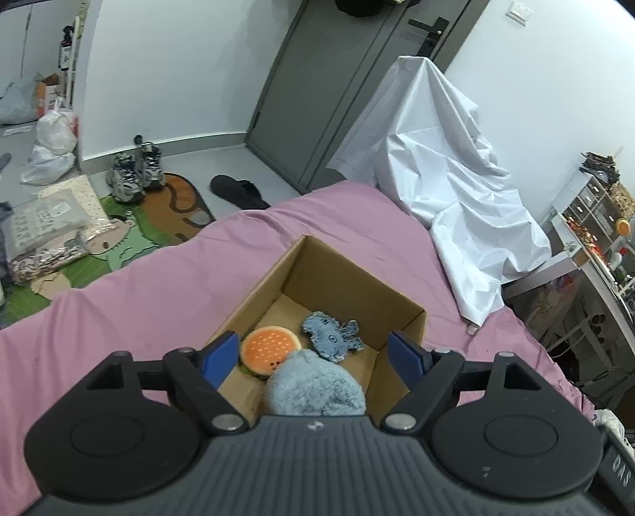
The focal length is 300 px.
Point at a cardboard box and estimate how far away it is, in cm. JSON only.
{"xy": [356, 290], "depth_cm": 30.4}
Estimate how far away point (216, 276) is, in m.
0.322
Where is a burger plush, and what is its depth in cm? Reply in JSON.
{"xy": [268, 349], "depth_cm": 26.0}
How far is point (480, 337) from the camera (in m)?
0.432
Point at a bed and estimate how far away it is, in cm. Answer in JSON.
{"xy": [158, 285], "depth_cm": 28.1}
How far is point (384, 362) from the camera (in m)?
0.299
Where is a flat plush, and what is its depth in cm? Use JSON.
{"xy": [331, 335], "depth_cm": 30.3}
